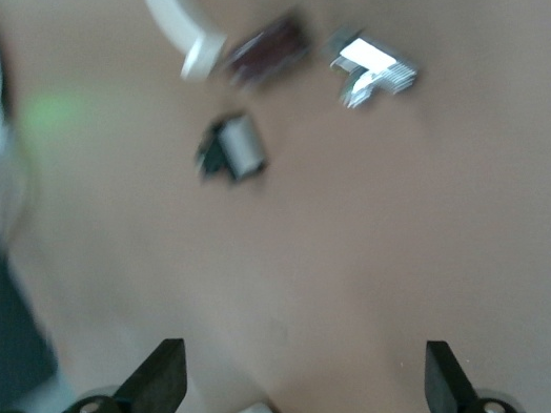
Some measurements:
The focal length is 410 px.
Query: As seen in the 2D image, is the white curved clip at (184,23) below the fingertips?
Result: No
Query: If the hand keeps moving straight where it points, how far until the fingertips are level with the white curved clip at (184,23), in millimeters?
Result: Around 158mm
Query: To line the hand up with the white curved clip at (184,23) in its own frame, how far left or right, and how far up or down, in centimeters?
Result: Left 10.1cm, up 18.9cm
